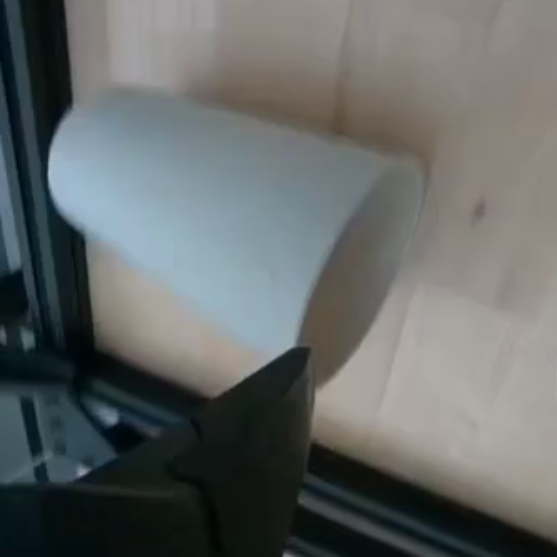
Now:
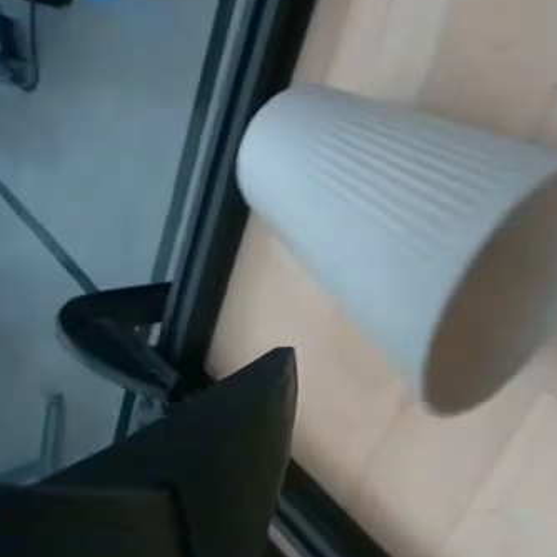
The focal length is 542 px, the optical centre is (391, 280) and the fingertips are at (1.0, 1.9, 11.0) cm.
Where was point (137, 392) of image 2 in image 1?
[35, 396]
